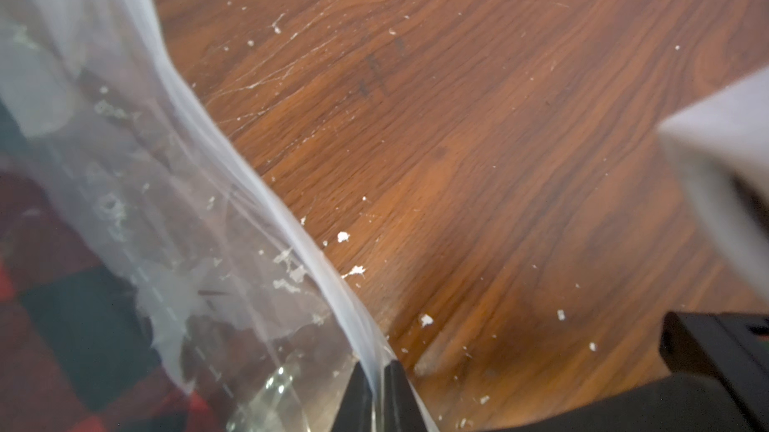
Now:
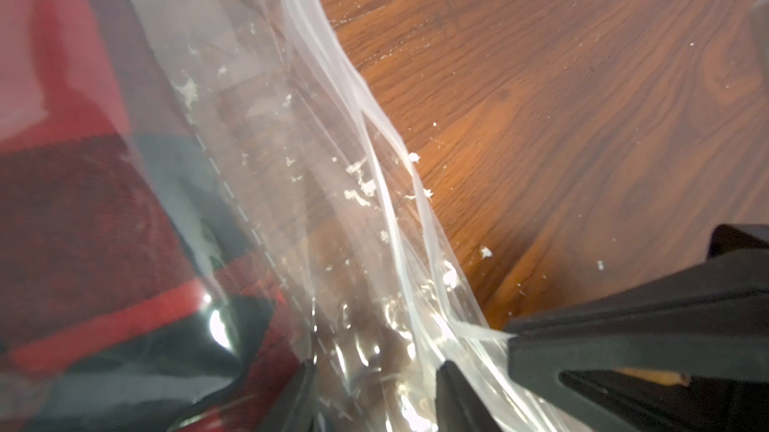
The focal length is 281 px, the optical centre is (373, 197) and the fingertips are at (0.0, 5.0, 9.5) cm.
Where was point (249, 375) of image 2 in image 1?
out of view
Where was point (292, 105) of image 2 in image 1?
[214, 208]
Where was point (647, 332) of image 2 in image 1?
out of view
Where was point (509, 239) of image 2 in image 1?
[452, 302]
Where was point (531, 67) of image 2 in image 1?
[472, 116]
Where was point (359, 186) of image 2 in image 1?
[287, 274]
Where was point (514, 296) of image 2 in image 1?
[459, 360]
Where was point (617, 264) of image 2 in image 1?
[581, 311]
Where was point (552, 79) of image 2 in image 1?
[497, 125]
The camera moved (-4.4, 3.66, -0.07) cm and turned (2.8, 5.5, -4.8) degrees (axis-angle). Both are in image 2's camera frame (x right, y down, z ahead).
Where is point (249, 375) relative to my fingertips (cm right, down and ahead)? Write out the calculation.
Same point in image 1: out of view, so can't triangulate
Depth by eye ~ 8.1 cm
Right of the camera ~ -3.6 cm
Down from the camera ~ 4.8 cm
From the fingertips = (right, down, depth) - fingertips = (-3.6, 4.8, 8.1) - (0.0, 5.0, 9.5) = (-3.6, -0.2, -1.4) cm
If I closed now, would that point be between the fingertips? maybe
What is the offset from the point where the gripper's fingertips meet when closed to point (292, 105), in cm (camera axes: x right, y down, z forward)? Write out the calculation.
Same point in image 1: (214, 208)
Lens distortion: small
Without the rotation = (214, 208) rotated by (-2.8, -5.5, 4.8) degrees = (175, 207)
Shift in x = 175 - 292 = -117 px
Pixels from centre = 175 - 373 = -198 px
Depth = (focal length * move right - pixels from centre * move ahead) / shift = (281 * (-4.4) - (-198) * (-0.07)) / (-117) = (-1236.4 - 13.86) / (-117) = -1250.26 / (-117) = 10.7 cm
Right of the camera ~ -3.1 cm
Down from the camera ~ -3.3 cm
From the fingertips = (right, down, depth) - fingertips = (-3.1, -3.3, 10.7) - (0.0, 5.0, 9.5) = (-3.1, -8.3, 1.2) cm
If I closed now, would that point be between the fingertips? no
